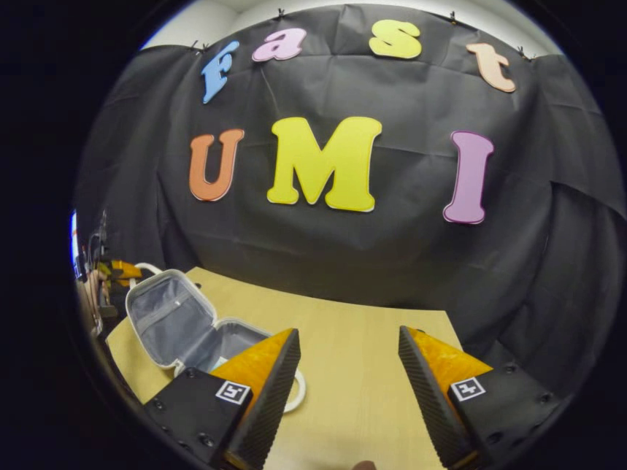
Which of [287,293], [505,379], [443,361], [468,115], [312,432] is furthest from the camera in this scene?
[287,293]

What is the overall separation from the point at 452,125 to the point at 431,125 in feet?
0.242

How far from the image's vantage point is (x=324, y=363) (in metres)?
0.532

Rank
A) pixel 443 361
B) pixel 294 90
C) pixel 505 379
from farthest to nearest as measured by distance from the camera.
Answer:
1. pixel 294 90
2. pixel 443 361
3. pixel 505 379

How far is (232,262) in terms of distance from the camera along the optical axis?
92.2 cm

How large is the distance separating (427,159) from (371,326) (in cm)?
61.7

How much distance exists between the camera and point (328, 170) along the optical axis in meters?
0.725

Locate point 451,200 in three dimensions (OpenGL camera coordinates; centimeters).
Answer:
(41.6, 13.1, -64.2)

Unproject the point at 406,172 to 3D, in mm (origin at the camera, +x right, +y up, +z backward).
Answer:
(270, 218, -659)

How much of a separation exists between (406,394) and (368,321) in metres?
0.331

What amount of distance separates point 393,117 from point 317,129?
242mm

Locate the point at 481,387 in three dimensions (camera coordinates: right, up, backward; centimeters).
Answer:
(6.0, -6.3, -5.3)

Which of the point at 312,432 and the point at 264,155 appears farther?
the point at 264,155

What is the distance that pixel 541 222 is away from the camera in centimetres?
58.8

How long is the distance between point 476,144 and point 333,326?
80.0 cm

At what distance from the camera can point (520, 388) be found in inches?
1.71

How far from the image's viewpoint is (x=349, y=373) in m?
0.495

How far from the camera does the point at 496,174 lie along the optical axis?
23.21 inches

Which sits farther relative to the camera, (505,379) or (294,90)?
(294,90)

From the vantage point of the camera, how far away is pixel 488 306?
70.9 centimetres

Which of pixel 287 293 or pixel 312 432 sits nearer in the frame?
pixel 312 432

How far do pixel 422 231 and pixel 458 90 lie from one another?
573 mm

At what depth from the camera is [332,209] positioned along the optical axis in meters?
0.751
